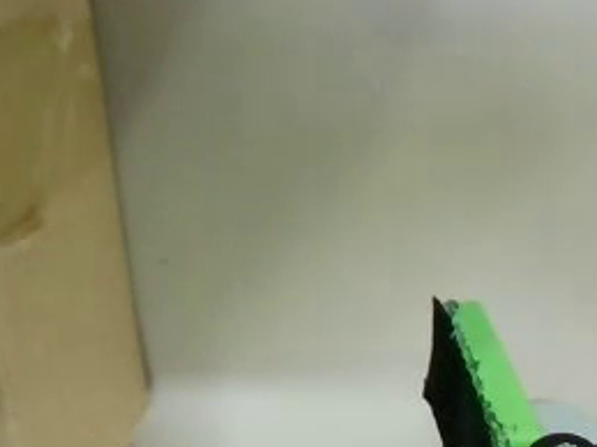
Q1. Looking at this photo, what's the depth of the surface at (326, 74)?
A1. Approx. 26.5 cm.

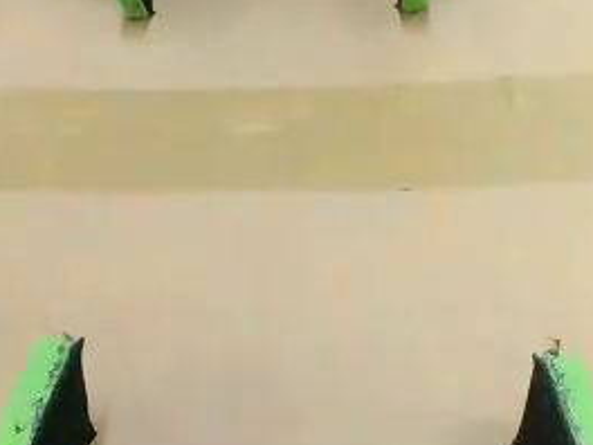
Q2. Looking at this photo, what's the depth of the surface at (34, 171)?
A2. Approx. 21.4 cm.

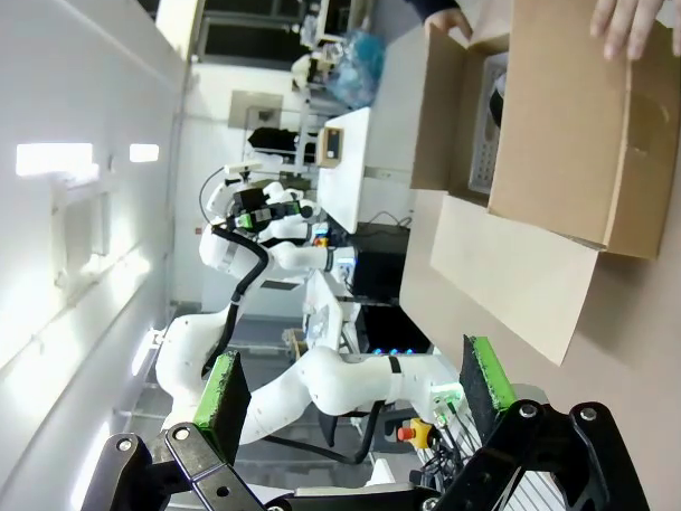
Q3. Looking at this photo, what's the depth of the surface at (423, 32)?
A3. Approx. 289.5 cm.

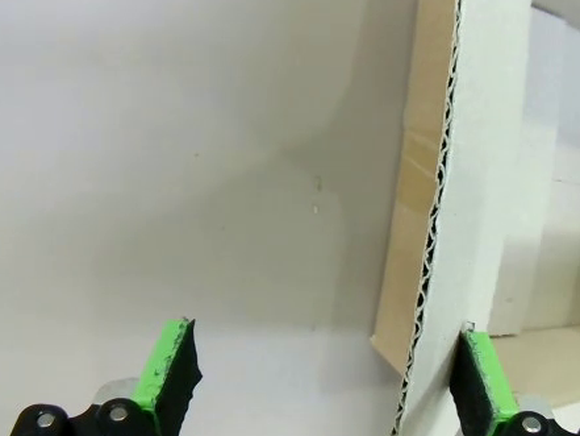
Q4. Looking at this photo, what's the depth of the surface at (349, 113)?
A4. Approx. 27.8 cm.

